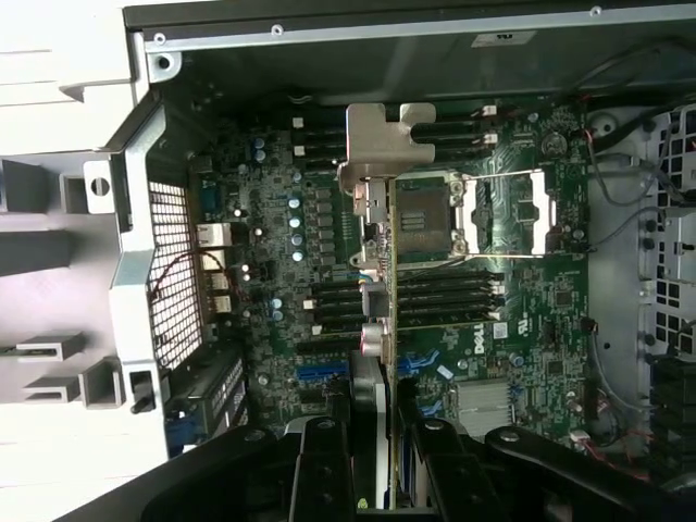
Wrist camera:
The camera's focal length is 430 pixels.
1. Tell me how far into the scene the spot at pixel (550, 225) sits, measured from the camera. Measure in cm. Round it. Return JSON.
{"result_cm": 29}
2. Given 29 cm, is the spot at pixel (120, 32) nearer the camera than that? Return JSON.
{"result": true}
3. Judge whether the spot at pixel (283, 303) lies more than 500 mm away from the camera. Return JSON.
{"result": false}
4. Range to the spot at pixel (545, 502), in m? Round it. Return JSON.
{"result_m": 0.09}
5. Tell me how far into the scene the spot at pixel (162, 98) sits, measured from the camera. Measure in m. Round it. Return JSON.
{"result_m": 0.20}
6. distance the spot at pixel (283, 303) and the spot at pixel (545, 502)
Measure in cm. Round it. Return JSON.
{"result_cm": 27}
